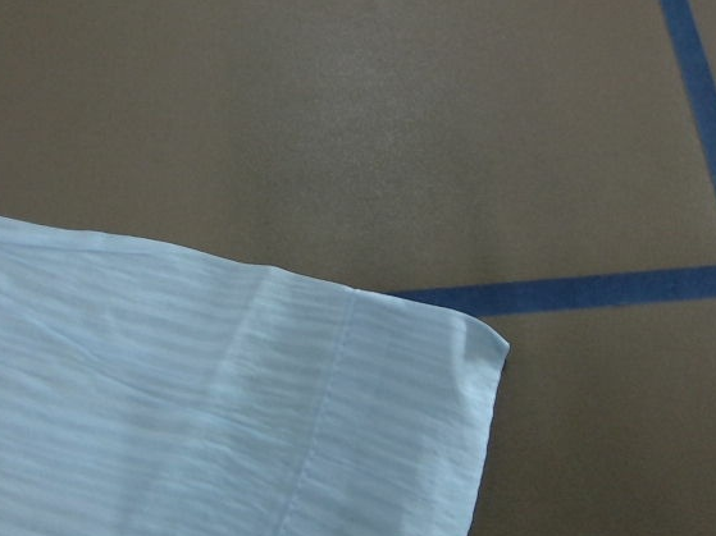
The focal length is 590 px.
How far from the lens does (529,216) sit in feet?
0.623

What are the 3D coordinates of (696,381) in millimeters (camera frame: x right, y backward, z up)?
(98, -171, -33)

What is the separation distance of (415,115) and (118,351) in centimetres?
12.4

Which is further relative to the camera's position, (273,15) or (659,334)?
(273,15)

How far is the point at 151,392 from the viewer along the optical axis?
0.178 metres

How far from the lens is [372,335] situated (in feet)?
0.587

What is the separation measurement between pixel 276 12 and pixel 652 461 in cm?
19.6

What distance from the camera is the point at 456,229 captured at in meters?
0.190

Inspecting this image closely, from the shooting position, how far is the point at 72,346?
184 mm

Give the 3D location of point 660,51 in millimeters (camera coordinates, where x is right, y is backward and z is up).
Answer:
(106, -206, 76)

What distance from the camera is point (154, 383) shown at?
0.179 m

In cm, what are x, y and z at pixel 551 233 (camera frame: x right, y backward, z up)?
(6.1, -18.8, 1.1)

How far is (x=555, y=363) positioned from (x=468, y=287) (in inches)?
1.33

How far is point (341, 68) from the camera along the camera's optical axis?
0.212 metres

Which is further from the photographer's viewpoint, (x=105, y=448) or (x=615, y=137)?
(x=615, y=137)

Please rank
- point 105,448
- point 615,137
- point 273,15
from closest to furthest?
point 105,448 < point 615,137 < point 273,15

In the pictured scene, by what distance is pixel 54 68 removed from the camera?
8.62 inches

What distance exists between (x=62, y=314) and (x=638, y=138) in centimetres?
19.6

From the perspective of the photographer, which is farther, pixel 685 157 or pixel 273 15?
pixel 273 15

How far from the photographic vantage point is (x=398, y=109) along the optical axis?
0.205m

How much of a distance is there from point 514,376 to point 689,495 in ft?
0.182

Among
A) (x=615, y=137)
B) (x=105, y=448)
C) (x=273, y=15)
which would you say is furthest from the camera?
(x=273, y=15)

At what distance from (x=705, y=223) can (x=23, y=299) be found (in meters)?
0.218
